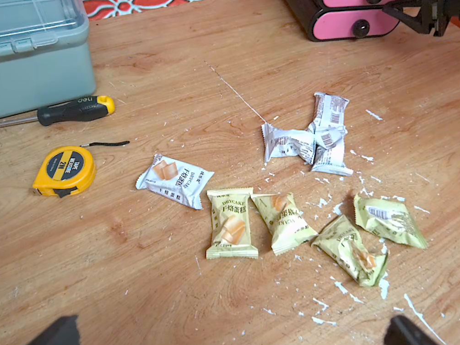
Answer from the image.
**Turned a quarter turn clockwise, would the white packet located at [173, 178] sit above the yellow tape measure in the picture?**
No

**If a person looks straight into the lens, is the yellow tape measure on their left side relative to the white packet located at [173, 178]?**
No

